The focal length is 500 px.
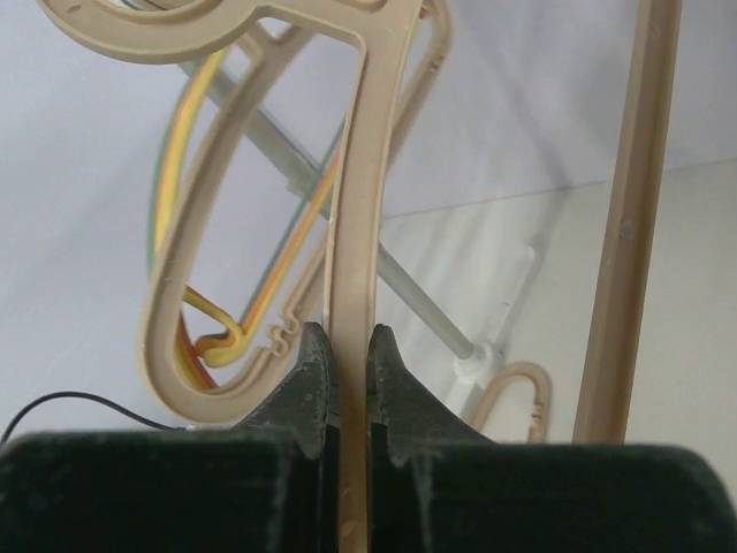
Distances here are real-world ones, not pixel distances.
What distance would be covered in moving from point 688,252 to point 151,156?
78.5cm

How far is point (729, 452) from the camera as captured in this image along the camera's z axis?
405mm

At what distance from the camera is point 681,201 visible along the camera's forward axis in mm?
588

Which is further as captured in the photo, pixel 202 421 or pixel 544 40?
pixel 544 40

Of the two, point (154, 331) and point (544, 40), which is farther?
point (544, 40)

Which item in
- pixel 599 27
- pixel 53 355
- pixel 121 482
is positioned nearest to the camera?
pixel 121 482

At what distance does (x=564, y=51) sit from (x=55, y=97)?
2.352 ft

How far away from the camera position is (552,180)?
0.747 metres

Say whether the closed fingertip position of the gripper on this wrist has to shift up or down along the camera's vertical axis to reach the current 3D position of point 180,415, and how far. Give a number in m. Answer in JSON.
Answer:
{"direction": "down", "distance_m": 0.054}

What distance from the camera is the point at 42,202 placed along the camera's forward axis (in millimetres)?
724

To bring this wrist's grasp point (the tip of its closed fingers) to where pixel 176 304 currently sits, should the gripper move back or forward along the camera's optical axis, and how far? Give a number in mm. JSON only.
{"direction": "forward", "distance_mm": 107}

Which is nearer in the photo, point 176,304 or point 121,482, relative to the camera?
point 121,482

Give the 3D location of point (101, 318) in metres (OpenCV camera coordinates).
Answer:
(-0.422, 0.067, 0.775)

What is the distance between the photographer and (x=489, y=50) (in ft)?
2.029

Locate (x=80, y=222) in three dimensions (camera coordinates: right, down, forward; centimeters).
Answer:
(-44.5, -8.2, 75.6)

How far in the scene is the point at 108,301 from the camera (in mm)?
782

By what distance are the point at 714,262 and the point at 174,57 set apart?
556 mm

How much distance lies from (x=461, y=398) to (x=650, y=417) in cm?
20.6

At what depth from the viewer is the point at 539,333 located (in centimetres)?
60.4

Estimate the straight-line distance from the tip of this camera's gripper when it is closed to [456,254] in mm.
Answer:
681

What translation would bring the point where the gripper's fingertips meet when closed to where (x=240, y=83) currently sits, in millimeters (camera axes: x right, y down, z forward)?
(-75, -135, 153)

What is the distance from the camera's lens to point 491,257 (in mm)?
749

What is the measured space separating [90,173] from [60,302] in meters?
0.204

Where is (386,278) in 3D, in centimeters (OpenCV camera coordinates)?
(1.8, 0.2, 51.9)

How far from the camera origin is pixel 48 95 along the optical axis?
0.729 metres

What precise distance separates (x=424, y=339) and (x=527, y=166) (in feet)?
0.992

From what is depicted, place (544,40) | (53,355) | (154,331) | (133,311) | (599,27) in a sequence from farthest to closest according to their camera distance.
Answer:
(133,311) → (53,355) → (544,40) → (599,27) → (154,331)
